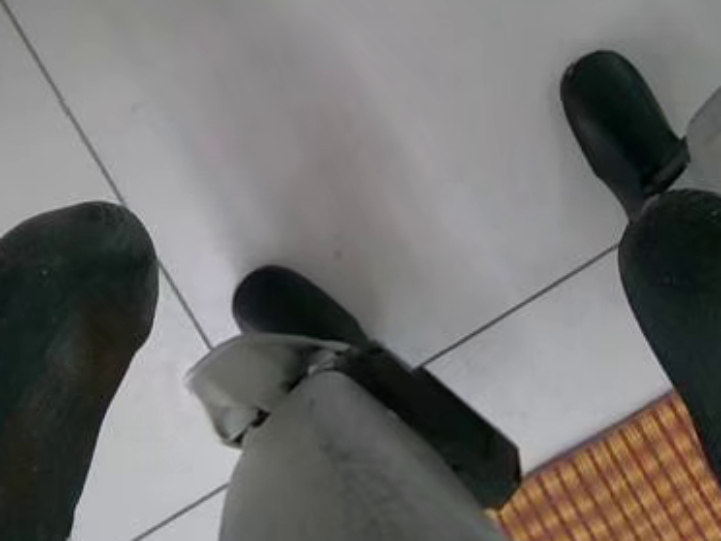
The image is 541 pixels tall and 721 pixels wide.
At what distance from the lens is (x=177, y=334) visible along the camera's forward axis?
24.96 inches

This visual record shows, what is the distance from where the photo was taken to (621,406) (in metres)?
0.667

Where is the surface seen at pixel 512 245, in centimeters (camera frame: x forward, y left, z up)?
(66.3, -12.6, 2.2)

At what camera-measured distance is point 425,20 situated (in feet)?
2.090

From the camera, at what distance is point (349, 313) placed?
637 mm

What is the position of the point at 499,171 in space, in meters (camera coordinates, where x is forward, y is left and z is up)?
(0.656, -0.115, 0.083)

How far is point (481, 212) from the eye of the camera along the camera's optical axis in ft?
2.160

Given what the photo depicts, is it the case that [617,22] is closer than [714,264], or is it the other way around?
[714,264]

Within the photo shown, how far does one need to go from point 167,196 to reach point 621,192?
35.2 cm

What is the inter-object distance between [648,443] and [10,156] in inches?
21.98

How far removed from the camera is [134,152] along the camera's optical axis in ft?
2.017

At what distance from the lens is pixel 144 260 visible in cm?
9.4

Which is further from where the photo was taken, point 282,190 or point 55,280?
point 282,190

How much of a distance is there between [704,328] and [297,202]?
561 millimetres

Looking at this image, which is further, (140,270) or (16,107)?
(16,107)

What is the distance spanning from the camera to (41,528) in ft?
0.238

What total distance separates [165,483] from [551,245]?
369 millimetres

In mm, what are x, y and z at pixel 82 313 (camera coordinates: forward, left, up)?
(76, 27, -4)

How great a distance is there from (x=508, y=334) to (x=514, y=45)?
23.8 centimetres

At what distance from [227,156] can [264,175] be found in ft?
0.109

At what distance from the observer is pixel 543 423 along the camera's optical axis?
0.667m
